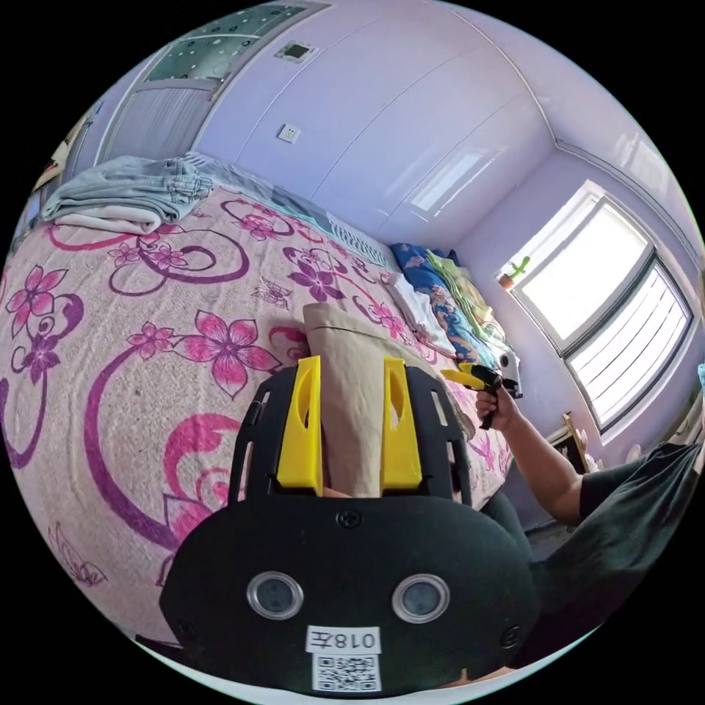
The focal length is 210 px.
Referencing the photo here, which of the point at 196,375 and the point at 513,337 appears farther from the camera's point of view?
the point at 513,337

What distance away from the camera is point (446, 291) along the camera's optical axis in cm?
169.6

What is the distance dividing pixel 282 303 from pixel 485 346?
4.907ft

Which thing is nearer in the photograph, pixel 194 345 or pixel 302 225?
pixel 194 345

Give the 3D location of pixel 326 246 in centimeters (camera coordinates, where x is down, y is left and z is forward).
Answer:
(-62.9, 15.8, 105.5)

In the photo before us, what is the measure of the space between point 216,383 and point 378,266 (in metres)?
1.528

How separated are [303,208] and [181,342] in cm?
153.5

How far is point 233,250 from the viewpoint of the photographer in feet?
1.794

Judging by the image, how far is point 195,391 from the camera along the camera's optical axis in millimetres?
274

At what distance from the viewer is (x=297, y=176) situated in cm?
146.5

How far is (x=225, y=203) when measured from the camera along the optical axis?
694mm

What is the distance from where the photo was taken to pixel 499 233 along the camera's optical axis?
2.038 meters

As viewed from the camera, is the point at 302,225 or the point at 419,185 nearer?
the point at 302,225

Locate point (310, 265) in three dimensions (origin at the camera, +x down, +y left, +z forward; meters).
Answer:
(-0.383, 0.182, 0.789)

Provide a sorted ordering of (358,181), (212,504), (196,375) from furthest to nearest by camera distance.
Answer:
1. (358,181)
2. (196,375)
3. (212,504)

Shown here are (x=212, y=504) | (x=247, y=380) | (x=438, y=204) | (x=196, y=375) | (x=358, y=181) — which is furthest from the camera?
(x=438, y=204)

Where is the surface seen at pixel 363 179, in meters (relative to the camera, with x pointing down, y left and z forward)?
(-1.824, -0.087, 1.637)

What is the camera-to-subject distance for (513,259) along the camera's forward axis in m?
1.939

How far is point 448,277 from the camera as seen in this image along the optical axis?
1820mm

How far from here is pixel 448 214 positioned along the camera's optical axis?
2110mm

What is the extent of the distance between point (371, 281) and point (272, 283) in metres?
0.717

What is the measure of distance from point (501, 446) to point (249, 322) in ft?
4.683

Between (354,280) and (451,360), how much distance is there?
821 millimetres
